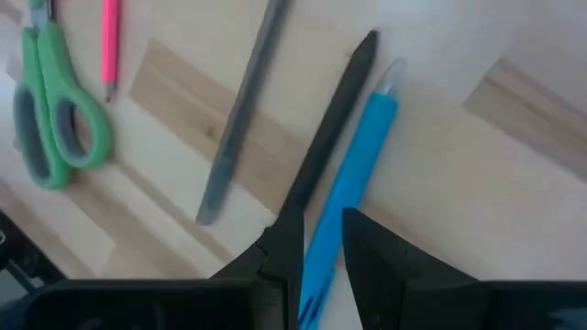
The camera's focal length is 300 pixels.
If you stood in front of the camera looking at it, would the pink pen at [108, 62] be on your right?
Yes
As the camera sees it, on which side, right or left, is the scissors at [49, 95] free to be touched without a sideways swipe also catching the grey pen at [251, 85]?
Left
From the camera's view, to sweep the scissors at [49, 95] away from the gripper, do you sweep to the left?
Yes
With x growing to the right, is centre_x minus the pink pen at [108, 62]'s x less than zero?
No
